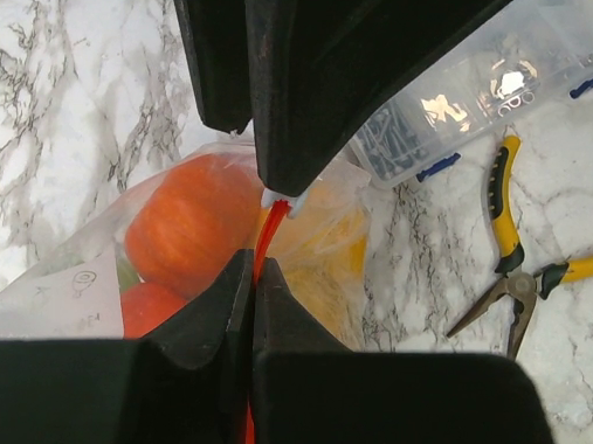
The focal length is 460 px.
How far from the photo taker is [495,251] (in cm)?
33.1

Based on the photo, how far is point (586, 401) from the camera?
0.314 meters

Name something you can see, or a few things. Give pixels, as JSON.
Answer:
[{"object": "red-orange zipper", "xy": [267, 234]}]

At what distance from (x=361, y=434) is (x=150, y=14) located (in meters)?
0.426

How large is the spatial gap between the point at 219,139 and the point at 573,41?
0.265 meters

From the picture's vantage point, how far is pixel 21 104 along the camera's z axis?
0.390m

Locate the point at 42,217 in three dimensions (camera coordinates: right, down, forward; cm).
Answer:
(-21.5, -0.3, 37.5)

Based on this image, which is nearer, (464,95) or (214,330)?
(214,330)

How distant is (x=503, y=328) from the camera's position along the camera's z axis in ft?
1.065

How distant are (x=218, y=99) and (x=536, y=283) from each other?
280 mm

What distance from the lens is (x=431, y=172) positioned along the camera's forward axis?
1.009ft

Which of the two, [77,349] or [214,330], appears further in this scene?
[214,330]

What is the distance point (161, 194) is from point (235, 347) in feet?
0.570

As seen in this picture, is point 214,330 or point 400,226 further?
point 400,226

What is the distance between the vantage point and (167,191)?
0.237m

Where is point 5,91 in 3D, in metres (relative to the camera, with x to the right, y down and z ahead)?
(-0.263, -0.118, 0.394)

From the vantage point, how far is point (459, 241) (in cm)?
33.5

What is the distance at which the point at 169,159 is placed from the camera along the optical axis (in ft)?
1.207
